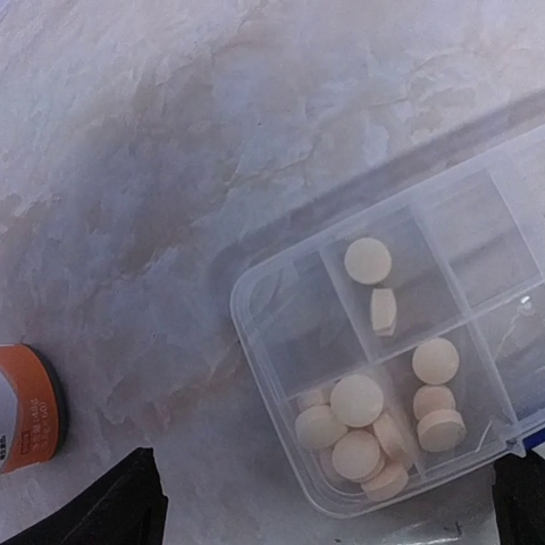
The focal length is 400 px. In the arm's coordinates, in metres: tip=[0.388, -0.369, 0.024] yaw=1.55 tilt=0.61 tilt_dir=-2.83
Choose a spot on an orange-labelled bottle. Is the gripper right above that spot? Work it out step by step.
Orange-labelled bottle: pixel (3, 420)
Where the gripper would land: (338, 454)
Gap right in the image ≈ -0.110 m
Gap up in the image ≈ 0.004 m
Image right, in the arm's axes = (cos(yaw), sin(yaw)) = (cos(1.55), sin(1.55)) = (0.021, 1.000)
Image up, in the arm's axes = (-sin(yaw), cos(yaw)) = (-1.000, 0.021)
Move = gap right * image right + gap up * image up = -0.110 * (0.021, 1.000) + 0.004 * (-1.000, 0.021) = (-0.006, -0.110) m
New position = tip + move = (0.388, -0.369) + (-0.006, -0.110) = (0.382, -0.479) m
Length of the move = sqrt((-0.006)^2 + (-0.110)^2) = 0.110 m
Lined up (within 0.02 m)? 0.110 >= 0.02, so no
